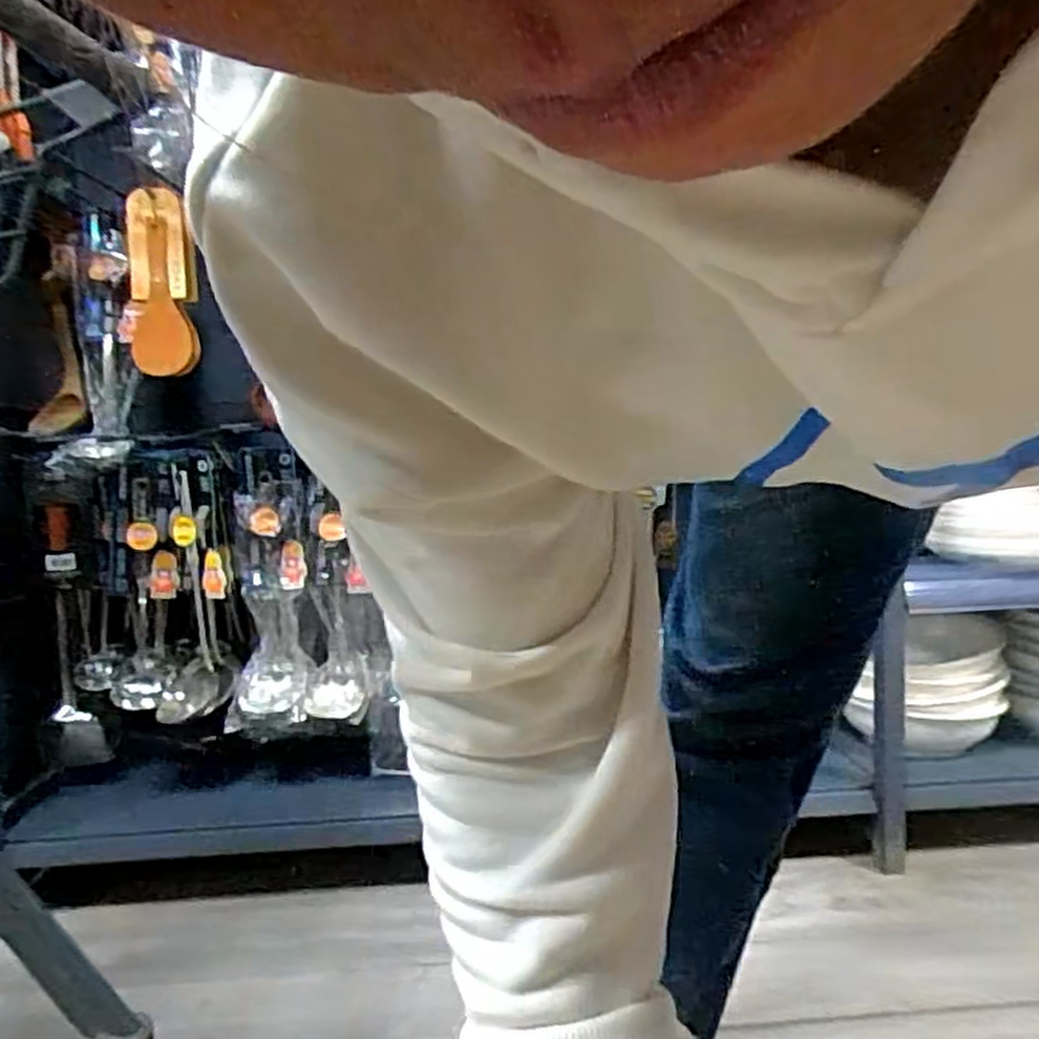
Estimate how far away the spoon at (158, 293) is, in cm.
105.3
